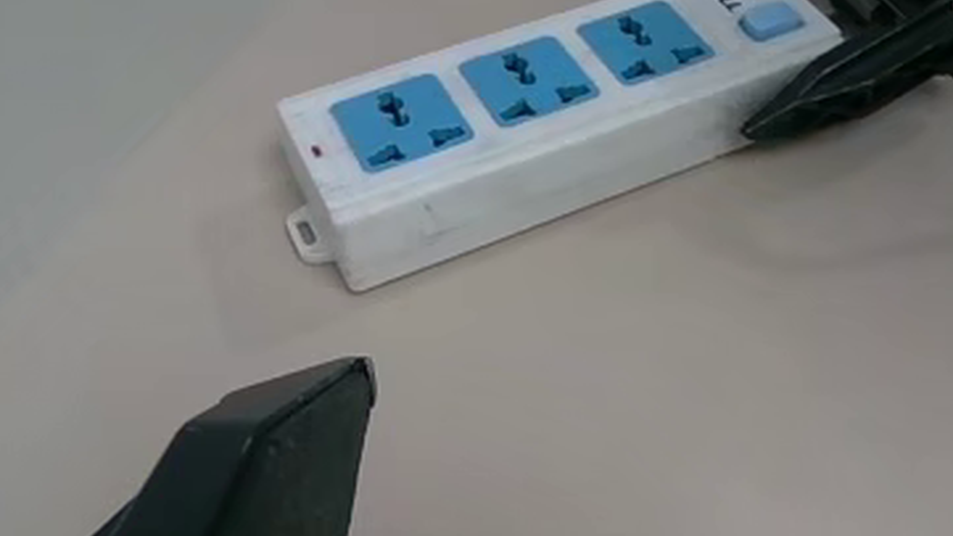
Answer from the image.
Judging from the image, the power strip is about 7.0 inches long.
For the power strip, the width is 2.5 inches.
The z-distance from the camera to the blue switch is 13.3 inches.
The segment joining the power strip at (444, 151) and the blue switch at (769, 19) has a length of 4.6 inches.
